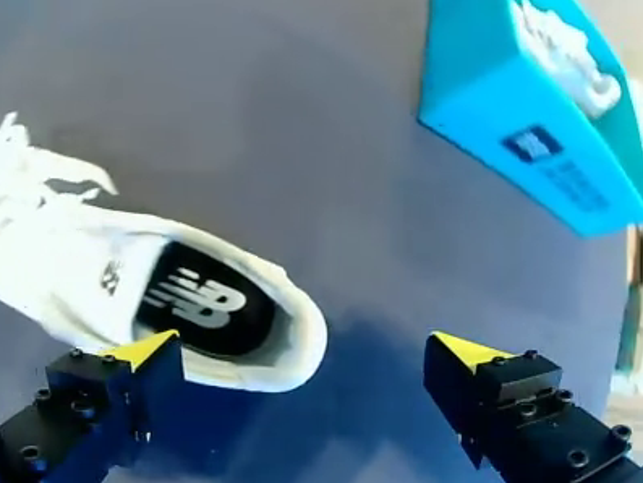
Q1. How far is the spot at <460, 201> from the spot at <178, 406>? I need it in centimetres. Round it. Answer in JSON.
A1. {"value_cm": 32}

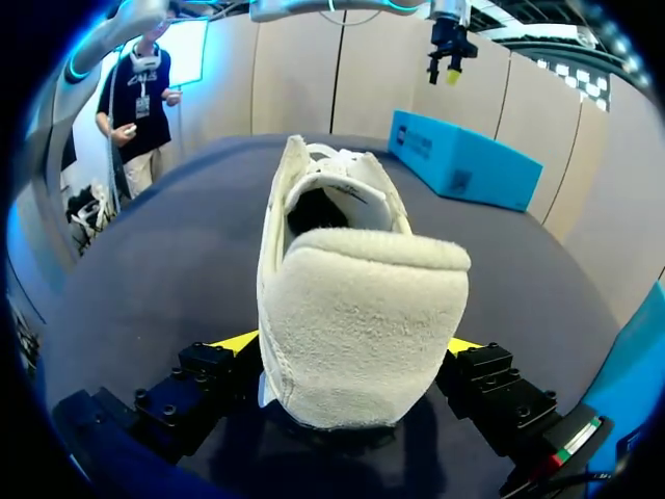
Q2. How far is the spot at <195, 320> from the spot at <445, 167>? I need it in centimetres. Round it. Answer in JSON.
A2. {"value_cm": 43}

